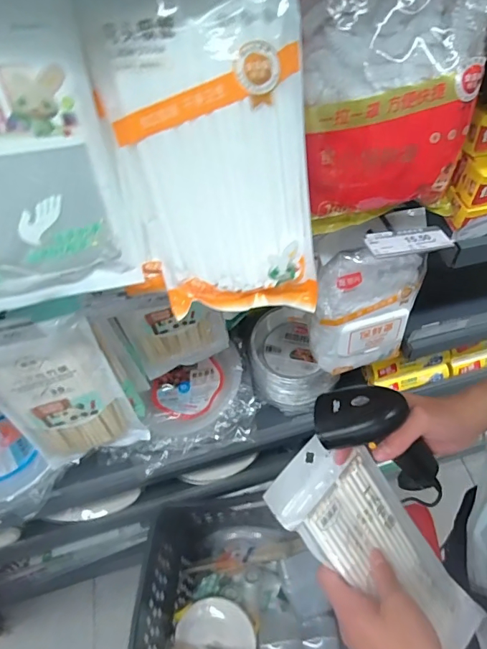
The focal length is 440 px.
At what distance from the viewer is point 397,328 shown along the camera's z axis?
635 mm

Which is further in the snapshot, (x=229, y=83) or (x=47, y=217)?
(x=47, y=217)

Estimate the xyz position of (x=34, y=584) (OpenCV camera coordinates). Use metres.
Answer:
(-0.524, 0.669, 1.294)

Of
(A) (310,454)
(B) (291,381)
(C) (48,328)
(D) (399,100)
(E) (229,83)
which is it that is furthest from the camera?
(B) (291,381)

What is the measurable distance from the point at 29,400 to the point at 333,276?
0.425 meters

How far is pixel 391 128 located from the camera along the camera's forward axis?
1.197 feet

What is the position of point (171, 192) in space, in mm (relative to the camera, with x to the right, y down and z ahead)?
(-57, -114, 376)

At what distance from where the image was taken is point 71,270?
0.410m

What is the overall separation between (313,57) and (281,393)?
625mm

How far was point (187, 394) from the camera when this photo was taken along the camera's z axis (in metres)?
0.893

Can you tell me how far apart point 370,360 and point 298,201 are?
15.25 inches

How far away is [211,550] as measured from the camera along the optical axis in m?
1.211

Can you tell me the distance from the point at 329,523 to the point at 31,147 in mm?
412

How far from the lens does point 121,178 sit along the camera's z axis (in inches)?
14.92

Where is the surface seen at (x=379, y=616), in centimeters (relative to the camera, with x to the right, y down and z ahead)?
(12.1, 25.0, 38.0)

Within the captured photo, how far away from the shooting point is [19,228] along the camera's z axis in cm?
37.0

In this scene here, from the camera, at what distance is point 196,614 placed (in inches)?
40.40

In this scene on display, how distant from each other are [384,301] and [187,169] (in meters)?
0.352

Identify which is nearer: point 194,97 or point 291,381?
point 194,97

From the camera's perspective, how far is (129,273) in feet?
1.423

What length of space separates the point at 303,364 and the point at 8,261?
57.9cm

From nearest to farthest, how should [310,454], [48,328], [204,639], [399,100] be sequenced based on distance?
[399,100] → [310,454] → [48,328] → [204,639]

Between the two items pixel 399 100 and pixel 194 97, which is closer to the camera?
pixel 194 97
